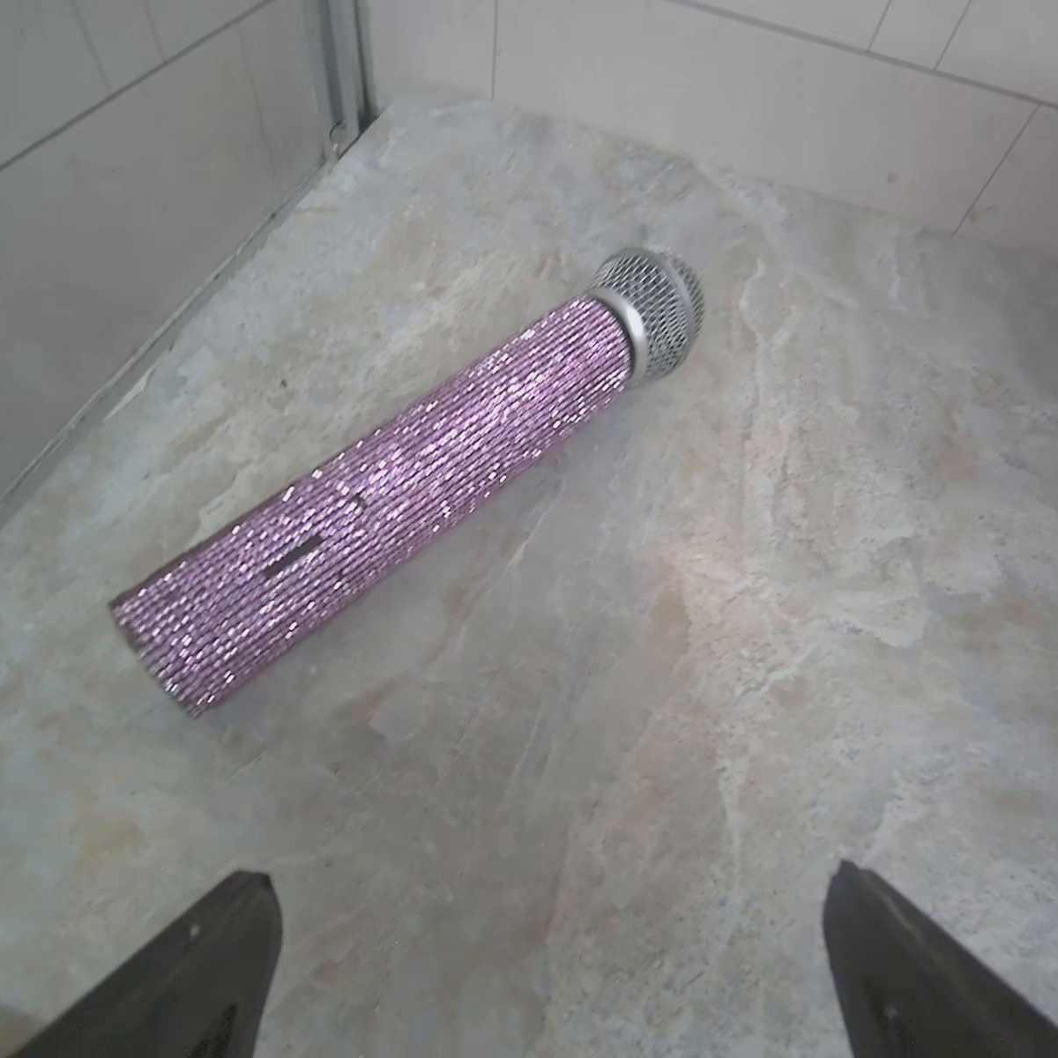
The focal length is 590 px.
Measured end to end, the purple microphone is approximately 21.5 cm.
Seen from the camera, the purple microphone lies at a depth of 15.8 cm.
